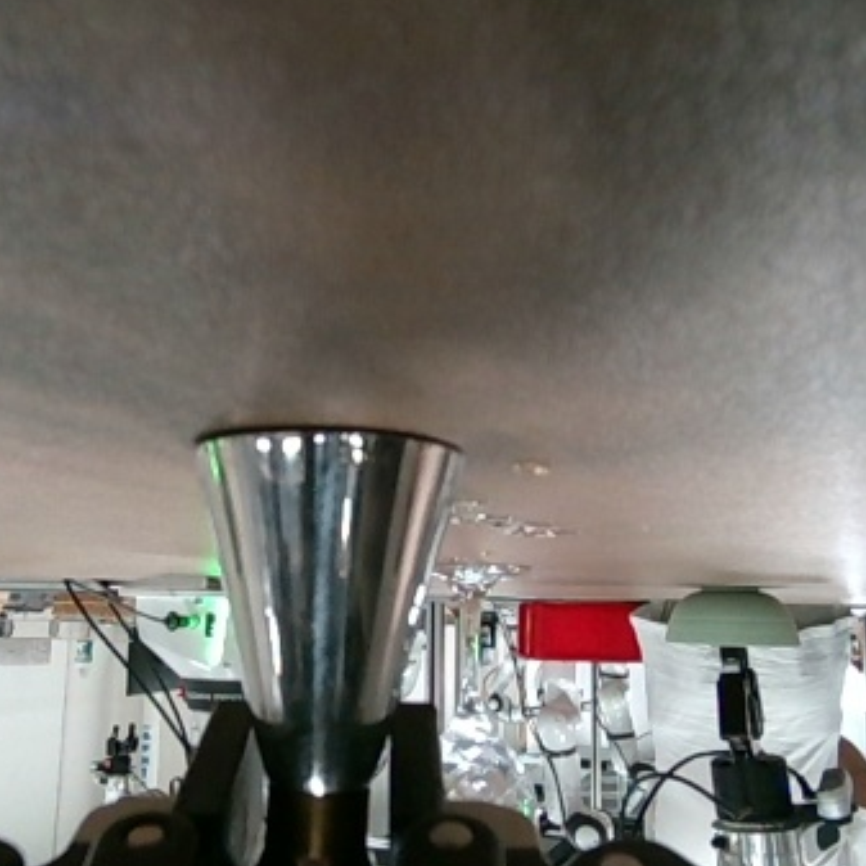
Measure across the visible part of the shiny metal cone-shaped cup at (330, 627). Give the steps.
True span ≈ 4.9 cm
Edge pixels: (330, 430), (330, 792)
Span in pixels = 792 - 430 = 362 px
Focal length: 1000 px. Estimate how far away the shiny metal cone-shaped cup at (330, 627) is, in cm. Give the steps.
Distance = focal length · true span / span in pixels = 1000 · 4.9 / 362 = 13.5 cm
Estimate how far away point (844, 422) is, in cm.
12.5
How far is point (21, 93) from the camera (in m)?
0.052
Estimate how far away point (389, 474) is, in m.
0.130
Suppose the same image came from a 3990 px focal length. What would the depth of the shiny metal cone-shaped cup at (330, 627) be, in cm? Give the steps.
Distance = focal length · true span / span in pixels = 3990 · 4.9 / 362 = 54.0 cm
